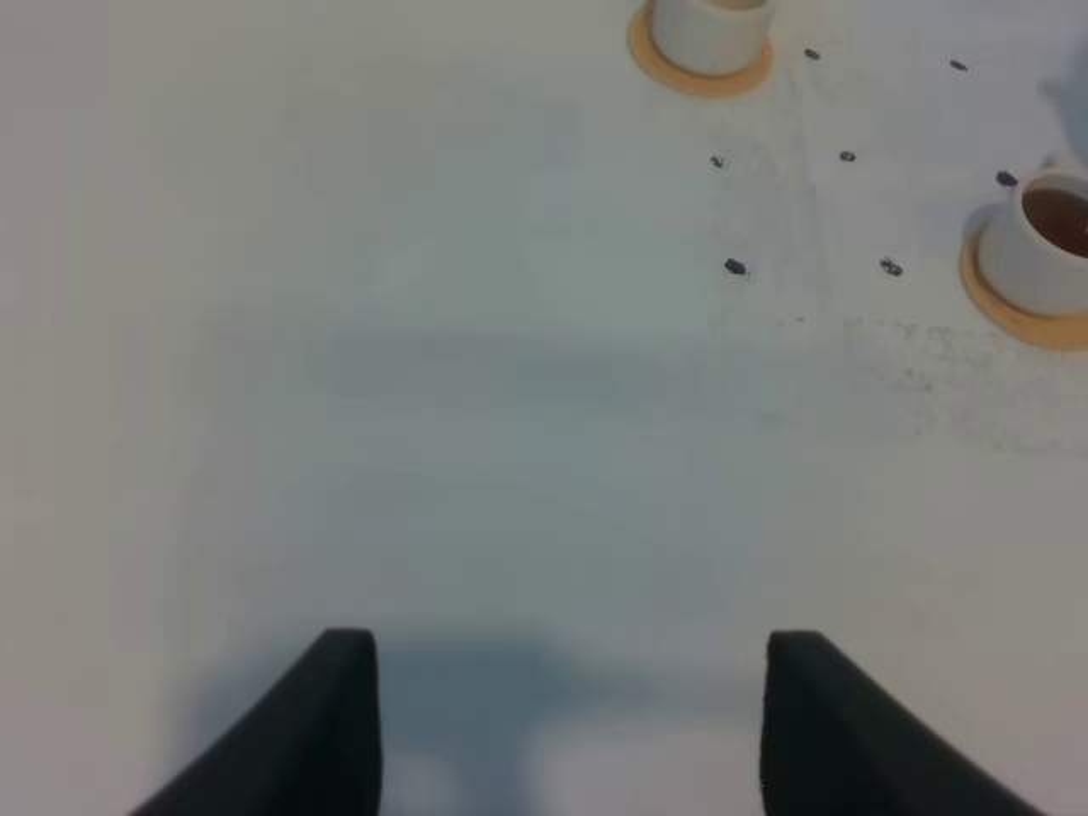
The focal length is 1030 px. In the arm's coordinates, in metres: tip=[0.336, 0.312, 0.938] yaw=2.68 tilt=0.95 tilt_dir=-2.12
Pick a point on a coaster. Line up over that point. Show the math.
Coaster: pixel (651, 60)
Going straight down, the gripper lands: below the image
Error right in the image ≈ 0.070 m
Error up in the image ≈ 0.351 m
Image right, in the arm's axes = (cos(yaw), sin(yaw)) = (cos(2.68), sin(2.68)) = (-0.895, 0.445)
Image up, in the arm's axes = (-sin(yaw), cos(yaw)) = (-0.445, -0.895)
Move = error right · image right + error up · image up = 0.070 · (-0.895, 0.445) + 0.351 · (-0.445, -0.895) = (-0.219, -0.283) m
Target = tip + move = (0.336, 0.312) + (-0.219, -0.283) = (0.117, 0.029) m
Length of the move = √((-0.219)² + (-0.283)²) = 0.358 m
Lined up to begin with (within 0.02 m)? 0.358 ≥ 0.02, so no
